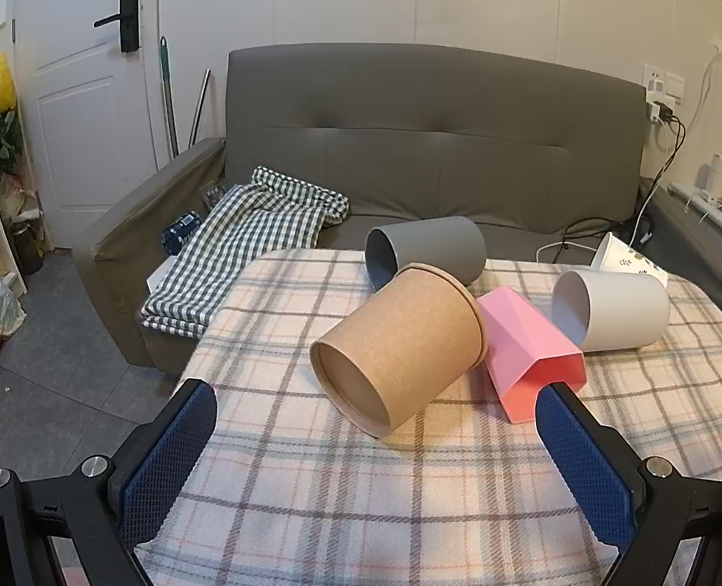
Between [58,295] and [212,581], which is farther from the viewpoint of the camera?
[58,295]

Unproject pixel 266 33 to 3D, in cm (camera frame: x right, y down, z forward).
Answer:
(-27.5, -72.5, 90.4)

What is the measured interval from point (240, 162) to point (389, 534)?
3.292ft

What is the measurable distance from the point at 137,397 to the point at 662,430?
104.7 cm

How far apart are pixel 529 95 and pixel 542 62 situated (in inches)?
4.08

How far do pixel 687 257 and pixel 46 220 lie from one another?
94.26 inches

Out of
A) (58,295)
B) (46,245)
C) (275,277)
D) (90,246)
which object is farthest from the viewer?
(46,245)

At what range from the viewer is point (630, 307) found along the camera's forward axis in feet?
0.876

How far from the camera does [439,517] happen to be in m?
0.196

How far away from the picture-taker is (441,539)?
18.5 centimetres

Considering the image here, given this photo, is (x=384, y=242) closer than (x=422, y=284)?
No

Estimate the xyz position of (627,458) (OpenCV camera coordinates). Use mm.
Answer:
(59, 38, 66)

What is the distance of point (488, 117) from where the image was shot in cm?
85.5

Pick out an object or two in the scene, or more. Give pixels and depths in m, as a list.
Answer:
- brown paper cup (399, 350): 0.218 m
- pink faceted cup (529, 353): 0.226 m
- grey cup (427, 248): 0.335 m
- plain white cup (611, 309): 0.266 m
- checked cloth (250, 239): 0.782 m
- plaid tablecloth (364, 505): 0.204 m

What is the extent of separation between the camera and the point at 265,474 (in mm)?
219

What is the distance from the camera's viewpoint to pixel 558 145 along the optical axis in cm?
85.2

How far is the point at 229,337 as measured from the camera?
322 mm

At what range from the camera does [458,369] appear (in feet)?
0.810
